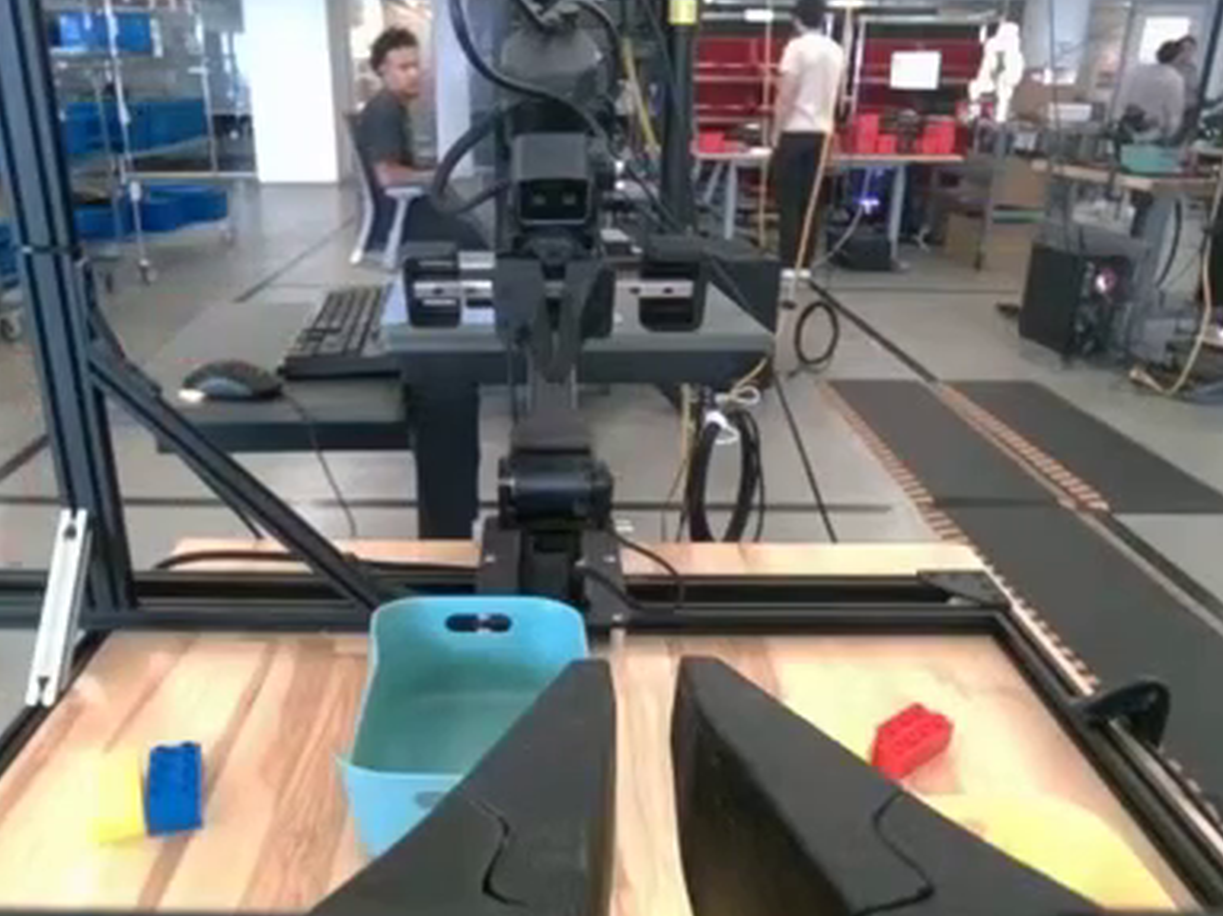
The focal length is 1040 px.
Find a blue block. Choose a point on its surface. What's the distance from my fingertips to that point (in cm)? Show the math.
Where the fingertips would meet: at (648, 706), depth ≈ 10.9 cm
Blue block: at (174, 761), depth ≈ 64.5 cm
Ahead = object depth − fingertip depth = 64.5 − 10.9 = 53.6 cm
Right of the fingertips ≈ -24.4 cm
Down from the fingertips ≈ 12.6 cm
Total distance = √(ahead² + right² + down²) = √(53.6² + (-24.4)² + 12.6²) = 60.2 cm
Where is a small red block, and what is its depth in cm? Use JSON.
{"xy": [911, 735], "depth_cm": 69.9}
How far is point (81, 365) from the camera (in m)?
0.767
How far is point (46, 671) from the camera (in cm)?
76.0
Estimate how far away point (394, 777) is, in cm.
55.7
